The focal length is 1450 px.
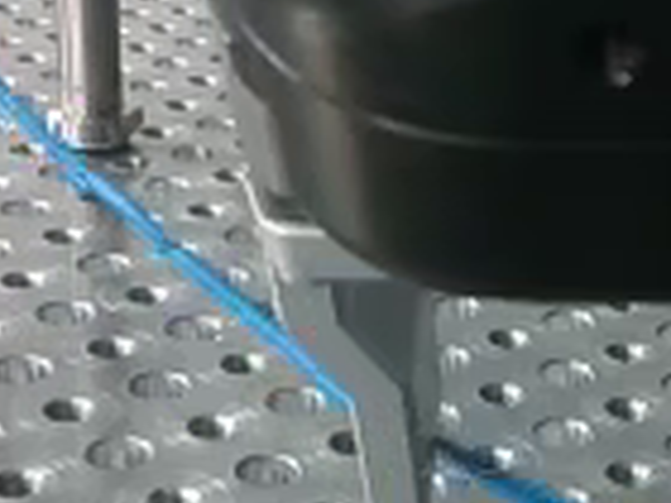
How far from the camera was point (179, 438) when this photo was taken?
0.684 ft

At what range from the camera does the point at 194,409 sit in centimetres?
21.6

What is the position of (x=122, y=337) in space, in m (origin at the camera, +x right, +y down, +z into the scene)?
(-0.033, 0.014, 0.236)

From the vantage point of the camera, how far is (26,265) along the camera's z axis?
0.260 metres

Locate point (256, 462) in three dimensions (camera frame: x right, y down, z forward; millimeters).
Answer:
(-11, 29, 204)

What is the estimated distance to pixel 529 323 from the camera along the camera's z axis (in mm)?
248

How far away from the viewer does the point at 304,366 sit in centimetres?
22.8

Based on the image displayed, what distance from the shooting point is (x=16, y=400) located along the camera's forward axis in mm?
216

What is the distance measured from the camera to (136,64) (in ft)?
1.213

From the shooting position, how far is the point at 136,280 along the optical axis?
0.842 ft

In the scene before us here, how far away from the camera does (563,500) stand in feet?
0.643
